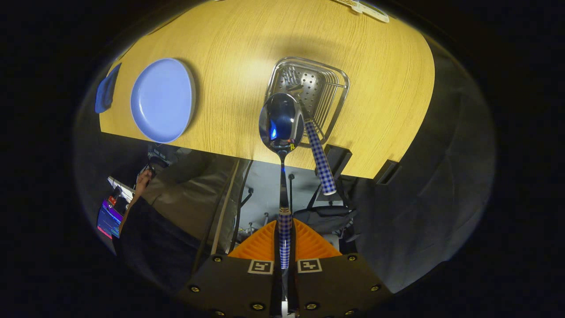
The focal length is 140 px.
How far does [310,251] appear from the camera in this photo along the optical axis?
8.4cm

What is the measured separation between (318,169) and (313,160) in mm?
175

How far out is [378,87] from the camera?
0.640ft

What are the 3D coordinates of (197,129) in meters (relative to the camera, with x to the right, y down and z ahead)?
(-0.185, -0.084, 0.254)

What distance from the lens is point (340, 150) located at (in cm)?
28.6

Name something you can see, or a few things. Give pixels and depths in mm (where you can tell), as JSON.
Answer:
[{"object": "wooden table", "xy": [238, 48]}, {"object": "spoon", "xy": [280, 121]}, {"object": "fork", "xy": [318, 150], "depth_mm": 155}, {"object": "screen", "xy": [109, 218]}, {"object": "wire cutlery holder", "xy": [337, 95]}, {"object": "blue plate", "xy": [163, 100]}]

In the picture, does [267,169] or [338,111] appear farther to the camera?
[267,169]

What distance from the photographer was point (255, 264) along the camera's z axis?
0.062 metres

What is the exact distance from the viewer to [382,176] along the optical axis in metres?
0.318

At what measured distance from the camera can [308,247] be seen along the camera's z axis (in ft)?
0.291

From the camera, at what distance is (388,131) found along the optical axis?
0.258 m

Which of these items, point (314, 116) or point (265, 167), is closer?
point (314, 116)

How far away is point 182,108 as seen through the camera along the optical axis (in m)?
0.210

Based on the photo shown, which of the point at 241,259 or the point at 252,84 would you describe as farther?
the point at 252,84

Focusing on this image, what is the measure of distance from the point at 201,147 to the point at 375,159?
410mm

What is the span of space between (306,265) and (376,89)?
0.311 meters

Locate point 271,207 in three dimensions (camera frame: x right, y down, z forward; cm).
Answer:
(-18.0, 60.0, 170.2)

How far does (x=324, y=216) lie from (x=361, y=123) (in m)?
0.939
